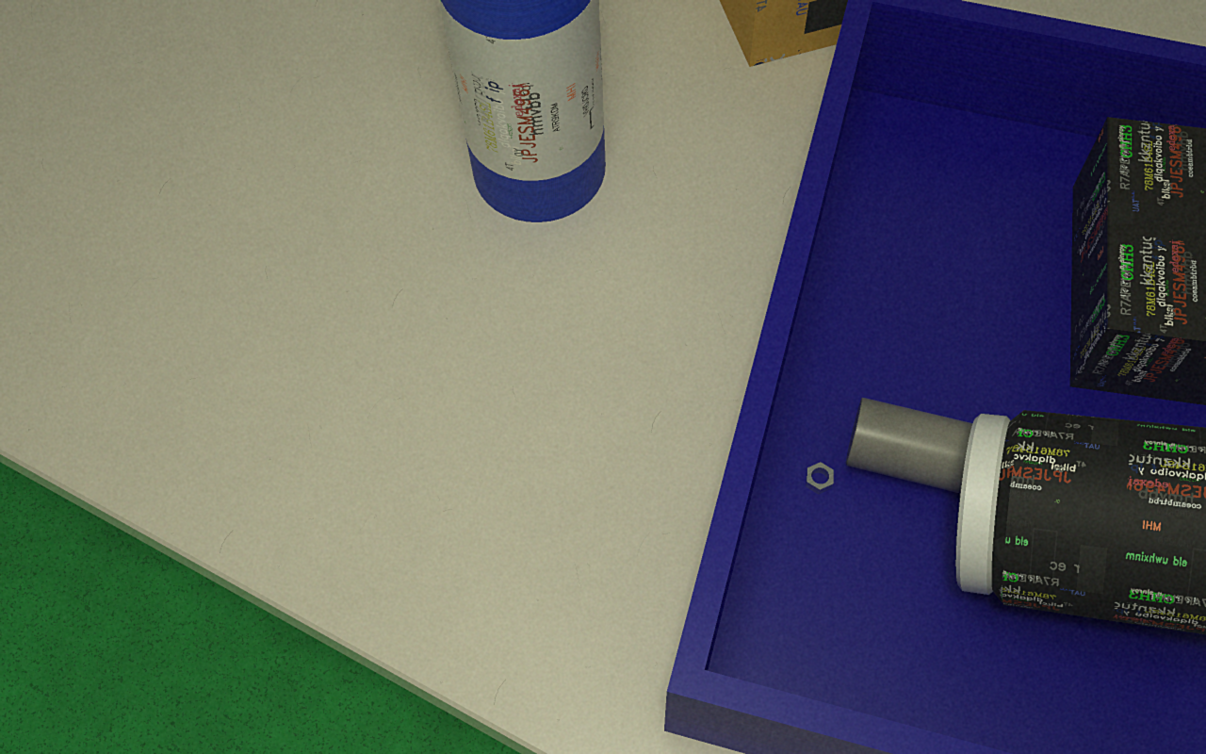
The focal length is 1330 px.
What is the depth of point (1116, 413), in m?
0.676
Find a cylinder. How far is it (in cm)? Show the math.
Position in the image: (909, 445)
Edge pixels: (902, 479), (918, 411)
Size in pixels = √((918 - 902)² + (479 - 411)²) = 70 px
Actual size ≈ 3.4 cm
Distance from the camera = focal length × actual size / size in pixels = 1330 × 3.4 / 70 = 64.6 cm
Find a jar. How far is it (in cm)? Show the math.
Position in the image: (1086, 517)
Edge pixels: (1078, 614), (1097, 417)
Size in pixels = √((1097 - 1078)² + (614 - 417)²) = 198 px
Actual size ≈ 8.3 cm
Distance from the camera = focal length × actual size / size in pixels = 1330 × 8.3 / 198 = 55.8 cm
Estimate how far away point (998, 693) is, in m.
0.614
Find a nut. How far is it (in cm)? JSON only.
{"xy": [823, 470], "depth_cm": 66.2}
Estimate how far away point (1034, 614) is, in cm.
63.0
